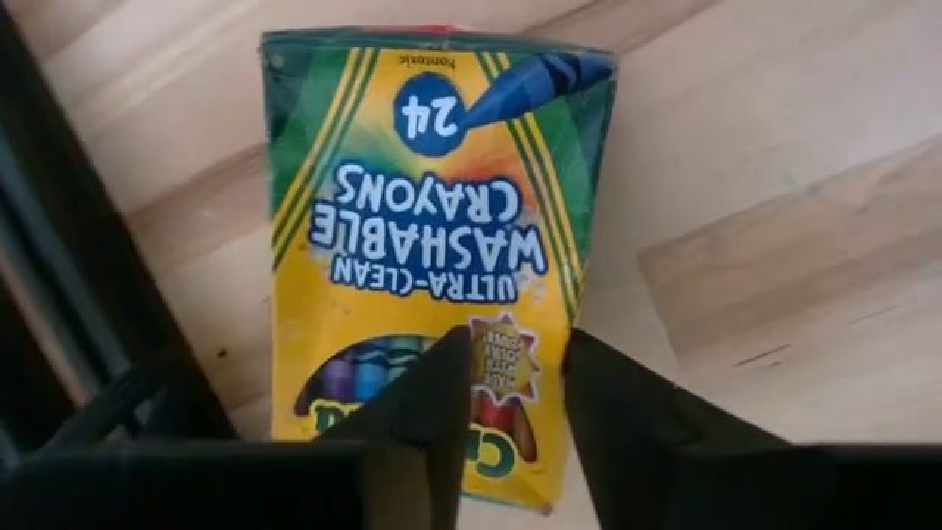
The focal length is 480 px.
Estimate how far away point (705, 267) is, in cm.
11.3
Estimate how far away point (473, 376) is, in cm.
10.1
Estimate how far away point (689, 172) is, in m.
0.11
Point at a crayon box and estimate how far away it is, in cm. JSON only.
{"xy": [439, 122], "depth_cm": 9.2}
